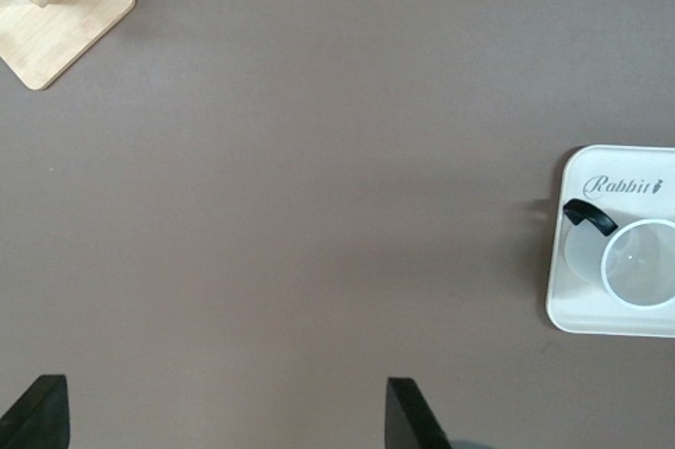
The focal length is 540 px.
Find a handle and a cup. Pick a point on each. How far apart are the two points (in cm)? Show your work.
Handle: at (576, 210), depth ≈ 57.3 cm
Cup: at (643, 260), depth ≈ 60.8 cm
Offset in the image plane ≈ 11.3 cm
Depth offset = 60.8 − 57.3 = 3.5 cm
Straight-line distance = √(offset in the image plane² + depth offset²) = √(11.3² + 3.5²) = 11.8 cm
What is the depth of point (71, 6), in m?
0.594
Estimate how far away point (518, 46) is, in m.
0.593
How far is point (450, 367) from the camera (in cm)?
65.4
